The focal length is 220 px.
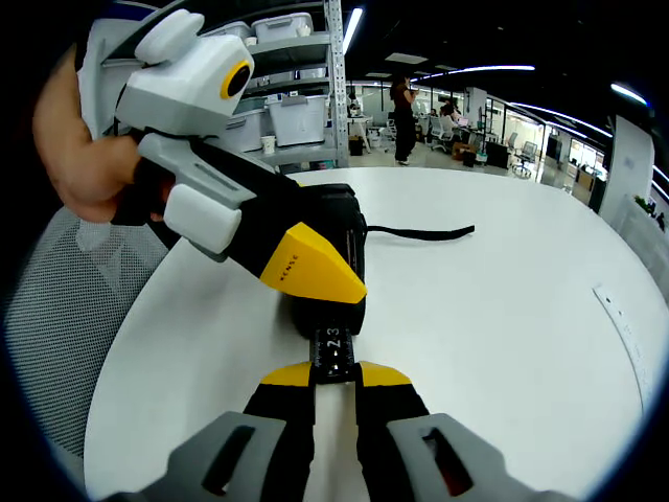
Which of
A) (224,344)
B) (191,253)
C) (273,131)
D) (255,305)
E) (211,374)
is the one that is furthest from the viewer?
(273,131)

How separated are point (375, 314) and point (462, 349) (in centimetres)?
7.0

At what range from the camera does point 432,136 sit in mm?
4096

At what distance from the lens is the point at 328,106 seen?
894 millimetres

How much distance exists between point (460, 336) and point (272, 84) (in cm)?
227.6

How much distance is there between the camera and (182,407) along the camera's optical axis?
95mm

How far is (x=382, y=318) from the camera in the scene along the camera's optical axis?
0.510ft

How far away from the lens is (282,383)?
0.08 m

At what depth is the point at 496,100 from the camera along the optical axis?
339.6 centimetres

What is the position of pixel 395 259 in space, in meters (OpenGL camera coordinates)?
(0.055, -0.001, -0.208)

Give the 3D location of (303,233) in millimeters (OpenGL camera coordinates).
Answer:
(-14, 10, -91)

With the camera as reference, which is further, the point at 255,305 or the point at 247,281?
the point at 247,281

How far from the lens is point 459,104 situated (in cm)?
407.6

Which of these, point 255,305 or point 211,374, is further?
point 255,305

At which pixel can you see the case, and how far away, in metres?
(338, 226), 0.114 metres

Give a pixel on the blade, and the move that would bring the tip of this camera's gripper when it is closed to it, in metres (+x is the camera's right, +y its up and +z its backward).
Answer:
(332,351), offset (-0.007, 0.009, 0.007)

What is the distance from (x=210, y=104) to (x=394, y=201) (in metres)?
0.28

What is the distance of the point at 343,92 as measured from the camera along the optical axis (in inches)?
27.81

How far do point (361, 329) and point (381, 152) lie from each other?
436.2 centimetres
